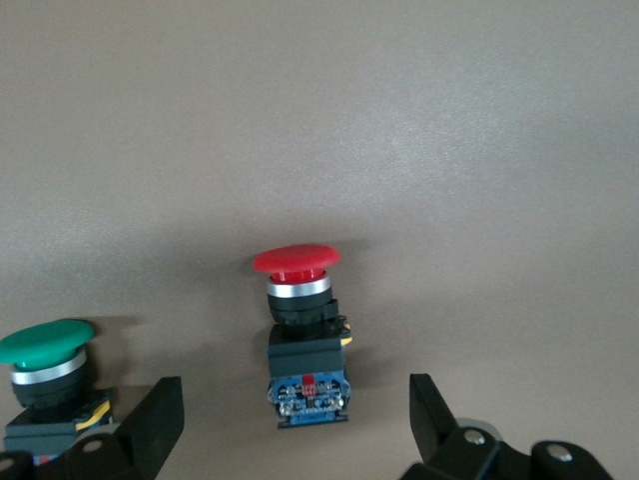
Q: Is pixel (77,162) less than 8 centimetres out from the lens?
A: No.
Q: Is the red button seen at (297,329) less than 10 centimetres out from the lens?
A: No.
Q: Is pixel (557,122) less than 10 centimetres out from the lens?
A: No.
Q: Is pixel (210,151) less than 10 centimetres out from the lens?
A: No.
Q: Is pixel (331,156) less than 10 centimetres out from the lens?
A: No.
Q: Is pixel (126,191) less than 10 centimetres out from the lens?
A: No.
